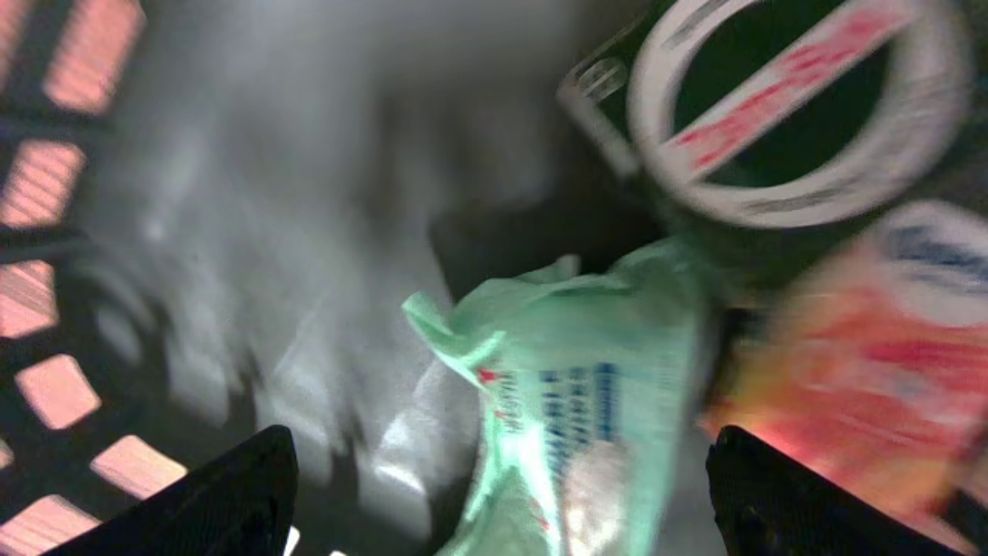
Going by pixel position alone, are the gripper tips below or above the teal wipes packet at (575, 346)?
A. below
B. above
A.
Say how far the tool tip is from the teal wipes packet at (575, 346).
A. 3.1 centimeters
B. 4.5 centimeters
A.
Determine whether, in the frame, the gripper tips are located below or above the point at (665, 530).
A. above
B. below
A.
